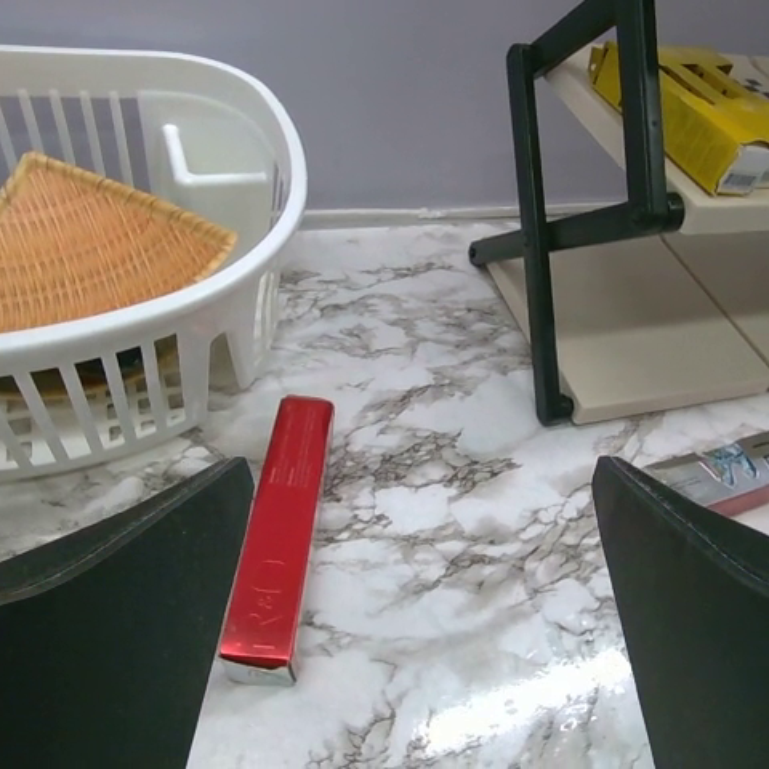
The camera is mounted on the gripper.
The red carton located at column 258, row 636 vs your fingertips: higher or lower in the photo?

Lower.

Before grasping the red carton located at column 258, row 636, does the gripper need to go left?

Yes.

